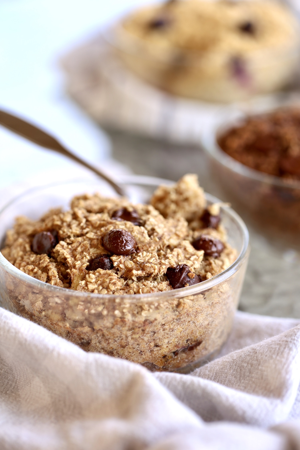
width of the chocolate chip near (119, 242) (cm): 1.4
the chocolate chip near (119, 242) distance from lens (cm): 27.9
